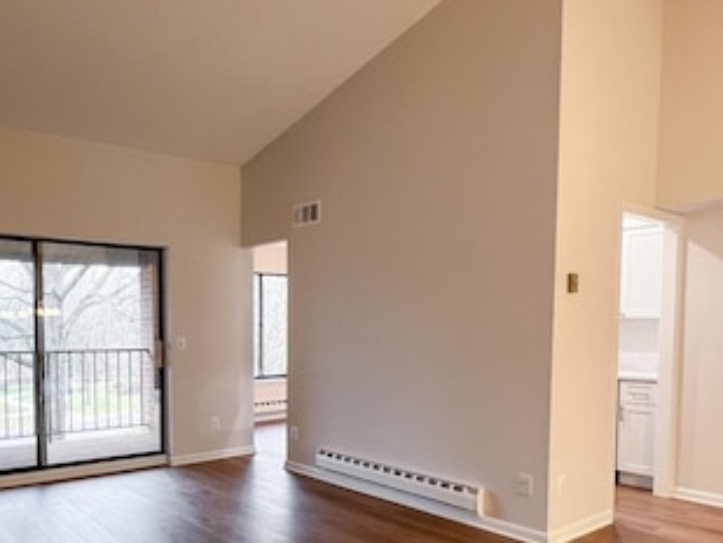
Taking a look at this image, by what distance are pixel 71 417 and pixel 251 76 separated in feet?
10.1

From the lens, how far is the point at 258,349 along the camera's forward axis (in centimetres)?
826

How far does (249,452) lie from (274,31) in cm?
367

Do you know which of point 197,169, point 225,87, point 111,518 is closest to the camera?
point 111,518

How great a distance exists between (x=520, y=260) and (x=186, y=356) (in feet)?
9.75

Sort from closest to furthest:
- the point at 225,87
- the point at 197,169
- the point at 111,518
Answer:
the point at 111,518 → the point at 225,87 → the point at 197,169

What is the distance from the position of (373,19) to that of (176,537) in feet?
11.4

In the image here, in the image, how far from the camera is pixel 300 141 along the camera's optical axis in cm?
535

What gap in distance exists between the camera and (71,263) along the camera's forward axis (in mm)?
4882

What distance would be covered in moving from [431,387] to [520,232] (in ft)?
3.60

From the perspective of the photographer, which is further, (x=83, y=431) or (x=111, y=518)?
(x=83, y=431)

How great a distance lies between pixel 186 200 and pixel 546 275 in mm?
3165

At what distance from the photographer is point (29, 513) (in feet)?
11.8

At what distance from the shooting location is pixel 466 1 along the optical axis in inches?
167

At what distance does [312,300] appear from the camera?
16.8 feet

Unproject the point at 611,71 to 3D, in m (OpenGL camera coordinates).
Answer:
(1.36, 1.10, -4.22)

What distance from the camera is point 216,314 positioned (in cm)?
563

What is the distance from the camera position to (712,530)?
4129 mm

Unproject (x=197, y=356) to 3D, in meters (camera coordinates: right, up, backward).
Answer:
(-1.50, -0.78, -5.46)

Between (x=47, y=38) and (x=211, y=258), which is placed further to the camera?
(x=211, y=258)

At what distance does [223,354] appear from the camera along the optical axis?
5676 millimetres

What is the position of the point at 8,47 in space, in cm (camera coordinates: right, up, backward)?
(-218, 137, -371)
